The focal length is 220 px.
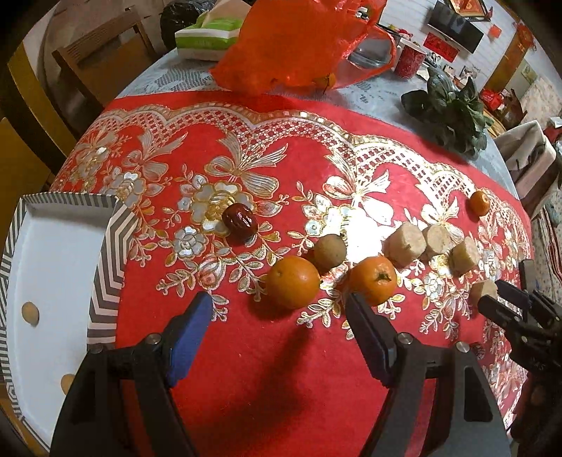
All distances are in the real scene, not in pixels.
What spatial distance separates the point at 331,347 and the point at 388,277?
6.4 cm

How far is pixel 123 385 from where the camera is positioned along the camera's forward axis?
0.354ft

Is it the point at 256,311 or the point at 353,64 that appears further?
the point at 353,64

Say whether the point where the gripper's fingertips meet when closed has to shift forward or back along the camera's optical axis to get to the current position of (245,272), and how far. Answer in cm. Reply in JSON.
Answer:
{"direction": "forward", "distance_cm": 2.2}

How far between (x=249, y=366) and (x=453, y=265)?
21.2cm

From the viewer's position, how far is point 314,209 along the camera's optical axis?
0.573ft

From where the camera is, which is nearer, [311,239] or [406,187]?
[311,239]

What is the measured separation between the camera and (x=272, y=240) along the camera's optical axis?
16.2 centimetres

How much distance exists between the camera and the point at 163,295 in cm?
14.1

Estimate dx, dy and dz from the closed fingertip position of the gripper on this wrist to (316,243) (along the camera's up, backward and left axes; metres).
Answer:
(0.030, -0.019, -0.026)

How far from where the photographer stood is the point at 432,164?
215mm

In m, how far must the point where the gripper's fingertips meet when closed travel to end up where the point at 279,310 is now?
0.022

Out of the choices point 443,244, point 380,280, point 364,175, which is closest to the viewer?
point 380,280

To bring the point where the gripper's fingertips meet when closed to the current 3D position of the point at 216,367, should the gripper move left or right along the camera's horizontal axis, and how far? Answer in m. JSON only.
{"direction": "left", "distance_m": 0.043}

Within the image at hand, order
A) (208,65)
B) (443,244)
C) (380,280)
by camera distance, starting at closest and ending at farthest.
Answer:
(380,280) → (443,244) → (208,65)

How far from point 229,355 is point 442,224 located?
0.235 metres

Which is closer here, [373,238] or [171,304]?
[171,304]

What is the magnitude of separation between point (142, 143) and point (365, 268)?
253 millimetres

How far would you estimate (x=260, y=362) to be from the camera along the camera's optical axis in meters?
0.130

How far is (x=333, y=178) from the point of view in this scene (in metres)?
0.188

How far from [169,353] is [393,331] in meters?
0.091

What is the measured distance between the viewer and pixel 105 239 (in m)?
0.113

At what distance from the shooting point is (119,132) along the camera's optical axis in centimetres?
19.9

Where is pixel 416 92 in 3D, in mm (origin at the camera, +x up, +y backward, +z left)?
(235, -238, -223)

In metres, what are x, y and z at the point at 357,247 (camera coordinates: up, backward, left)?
(-0.009, -0.165, -0.063)

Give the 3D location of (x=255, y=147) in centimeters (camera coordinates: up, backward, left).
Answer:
(8.6, -19.5, 2.3)

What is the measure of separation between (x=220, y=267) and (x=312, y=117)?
18.9 cm
